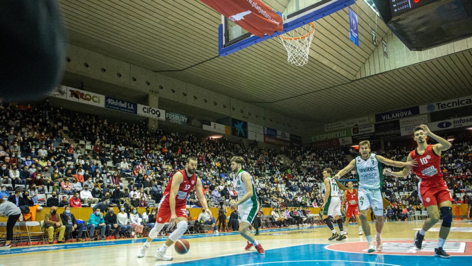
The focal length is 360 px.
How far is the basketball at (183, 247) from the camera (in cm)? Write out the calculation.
Endpoints: (182, 238), (182, 254)
Physical span ~ 29.2 cm
Apparent span = 254 - 238 = 16 px
Depth = focal length * physical span / apparent span = 360 * 29.2 / 16 = 657.0 cm
